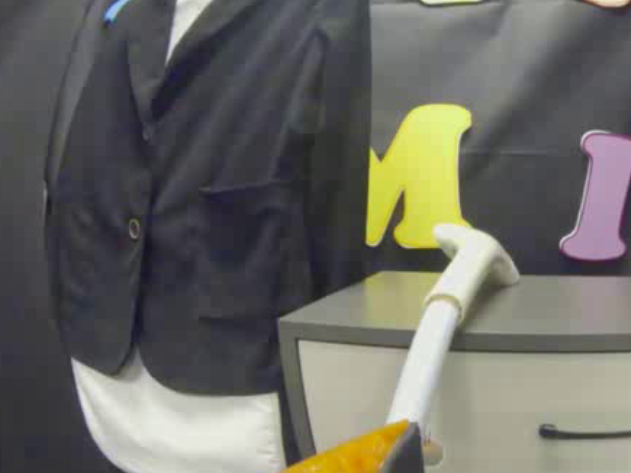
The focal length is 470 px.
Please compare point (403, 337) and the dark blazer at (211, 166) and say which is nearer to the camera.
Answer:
point (403, 337)
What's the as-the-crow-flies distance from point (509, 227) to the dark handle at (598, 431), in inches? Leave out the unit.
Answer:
24.8
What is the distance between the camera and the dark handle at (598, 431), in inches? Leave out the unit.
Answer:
11.7
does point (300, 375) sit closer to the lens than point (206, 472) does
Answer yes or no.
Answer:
yes
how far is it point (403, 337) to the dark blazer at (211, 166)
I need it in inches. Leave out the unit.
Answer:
11.7
